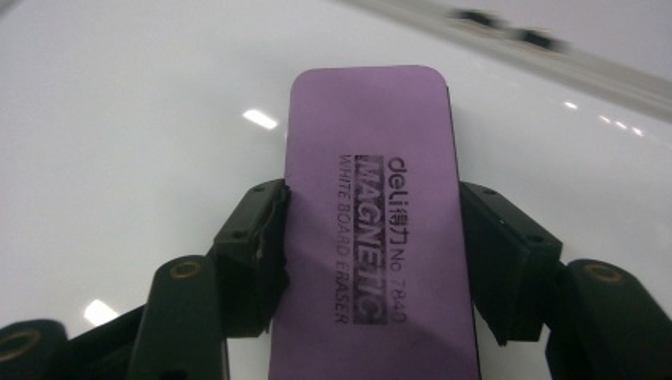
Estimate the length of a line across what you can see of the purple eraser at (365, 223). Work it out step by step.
Actual size ≈ 4.5 cm
Opposite edges: (287, 223), (460, 223)
Size in the image = 460 - 287 = 173 px
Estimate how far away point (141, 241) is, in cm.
12.8
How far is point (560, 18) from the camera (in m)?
0.162
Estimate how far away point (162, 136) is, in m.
0.143
